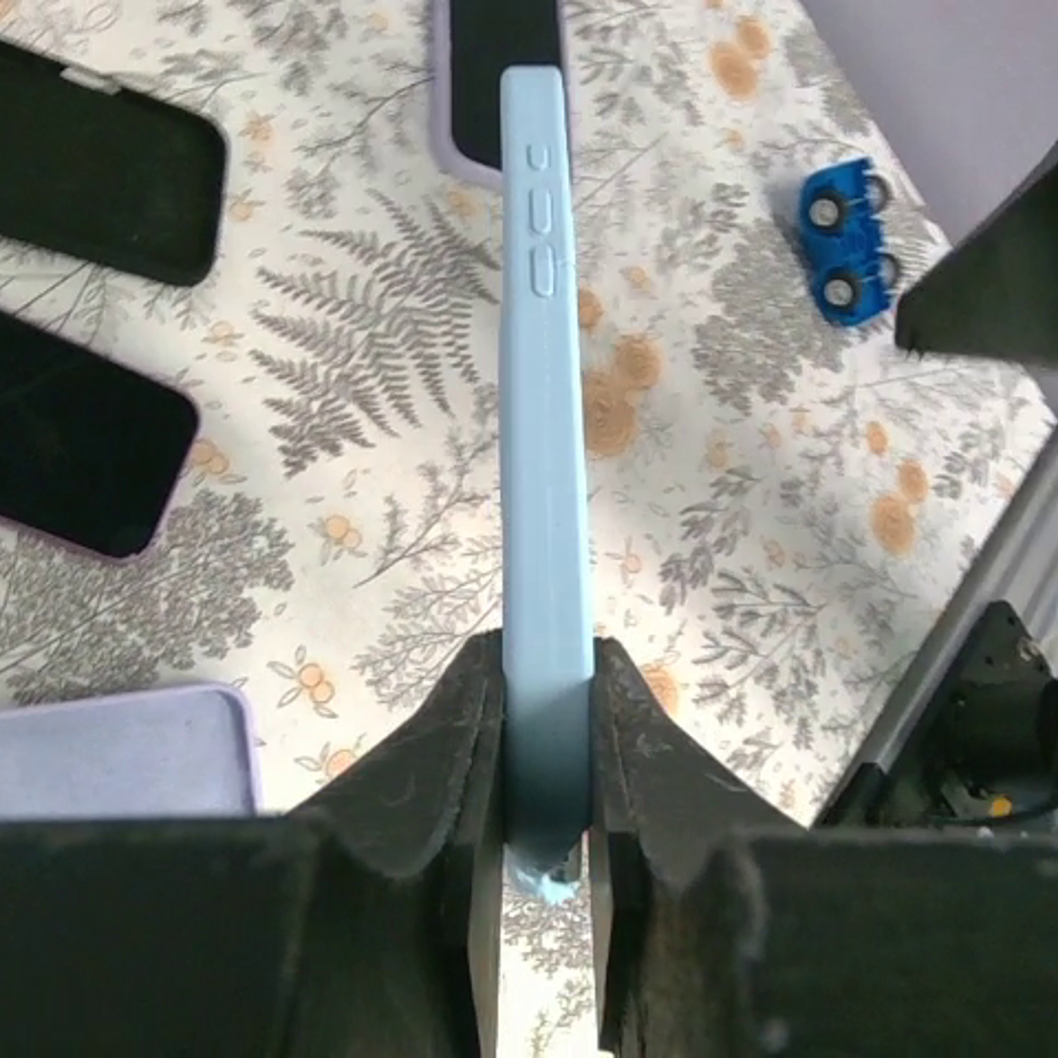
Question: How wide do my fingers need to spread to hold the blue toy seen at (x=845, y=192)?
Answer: 4.9 centimeters

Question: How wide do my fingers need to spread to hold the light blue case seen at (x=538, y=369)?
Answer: 1.2 centimeters

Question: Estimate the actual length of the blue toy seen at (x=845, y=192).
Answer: 9.3 centimeters

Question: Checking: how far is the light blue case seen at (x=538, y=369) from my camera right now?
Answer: 14.6 centimeters

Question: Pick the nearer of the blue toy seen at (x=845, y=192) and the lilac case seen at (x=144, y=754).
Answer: The lilac case

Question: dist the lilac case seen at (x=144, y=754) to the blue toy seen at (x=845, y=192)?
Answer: 49.1 centimeters

